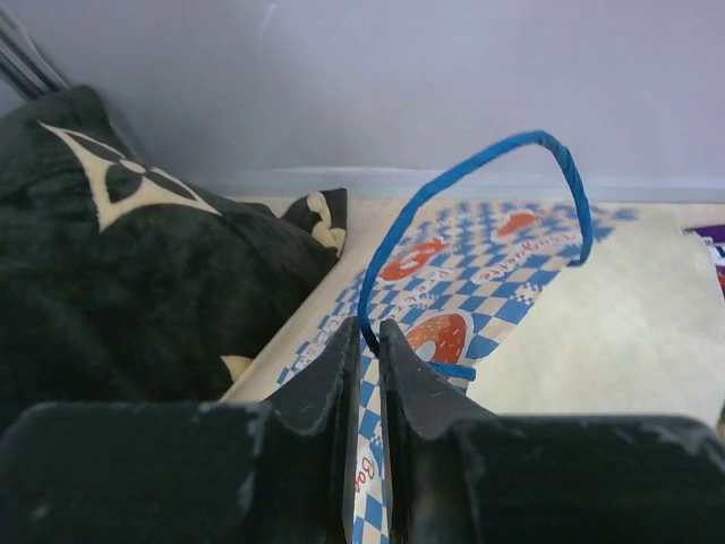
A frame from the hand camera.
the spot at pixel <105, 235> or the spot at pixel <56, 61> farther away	the spot at pixel <56, 61>
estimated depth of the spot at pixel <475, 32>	41 centimetres
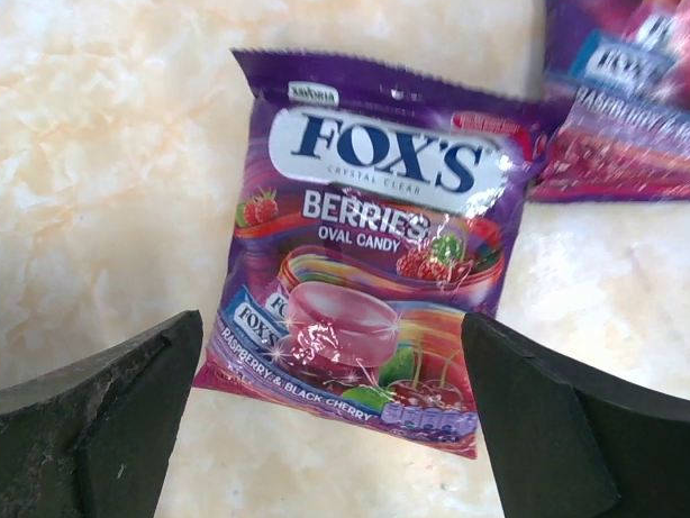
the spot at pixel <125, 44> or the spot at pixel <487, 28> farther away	the spot at pixel <125, 44>
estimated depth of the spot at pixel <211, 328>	21 centimetres
